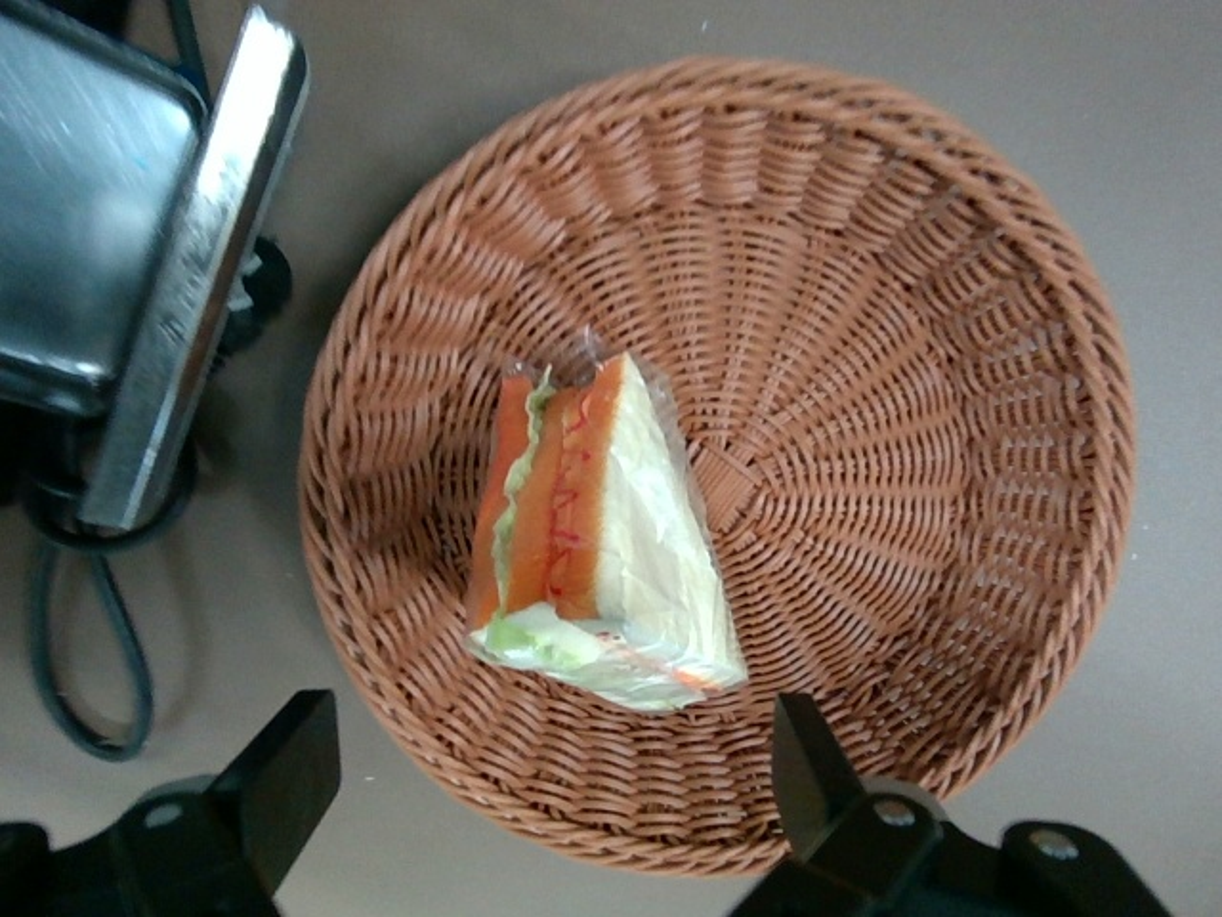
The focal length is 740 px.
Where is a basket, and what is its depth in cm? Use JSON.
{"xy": [875, 319], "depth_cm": 28.4}
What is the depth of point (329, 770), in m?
0.144
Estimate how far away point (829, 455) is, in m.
0.291
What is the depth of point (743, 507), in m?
0.298
